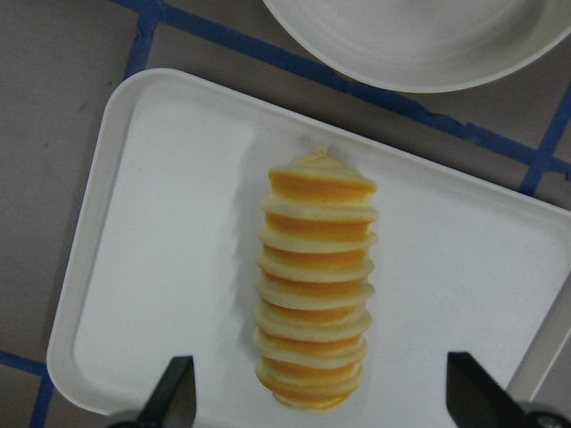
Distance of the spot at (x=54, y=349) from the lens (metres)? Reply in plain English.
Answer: From where the picture was taken, the spot at (x=54, y=349) is about 0.260 m away.
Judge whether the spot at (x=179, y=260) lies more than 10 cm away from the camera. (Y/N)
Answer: Y
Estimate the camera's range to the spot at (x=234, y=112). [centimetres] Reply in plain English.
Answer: The estimated depth of the spot at (x=234, y=112) from the camera is 23.4 cm.
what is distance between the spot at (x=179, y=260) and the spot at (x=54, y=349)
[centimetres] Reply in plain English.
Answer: As the crow flies, the spot at (x=179, y=260) to the spot at (x=54, y=349) is 9.8 cm.
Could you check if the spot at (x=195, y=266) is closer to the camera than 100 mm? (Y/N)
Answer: N
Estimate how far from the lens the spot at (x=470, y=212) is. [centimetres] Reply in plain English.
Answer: Relative to the camera, the spot at (x=470, y=212) sits at a depth of 24.9 cm.
